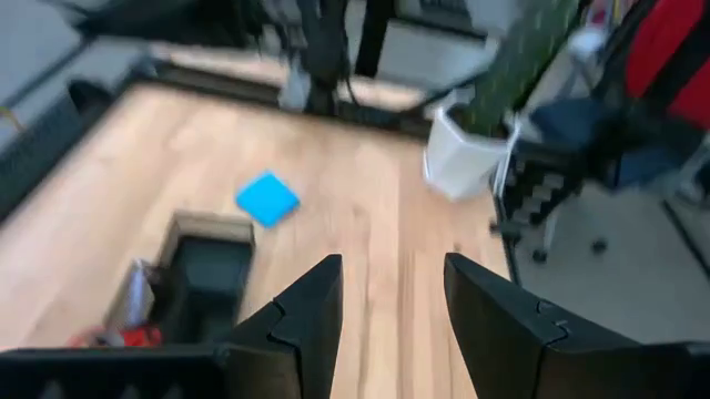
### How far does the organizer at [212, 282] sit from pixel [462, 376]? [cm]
About 34.6 centimetres, straight-line.

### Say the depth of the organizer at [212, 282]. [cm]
Close to 47.3 centimetres.

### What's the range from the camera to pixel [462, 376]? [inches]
I'd estimate 17.9 inches.

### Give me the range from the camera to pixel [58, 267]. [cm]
Maybe 44.5 centimetres.

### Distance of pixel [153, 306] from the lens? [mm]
I'd estimate 374 millimetres.

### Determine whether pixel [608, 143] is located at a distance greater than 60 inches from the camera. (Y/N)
N

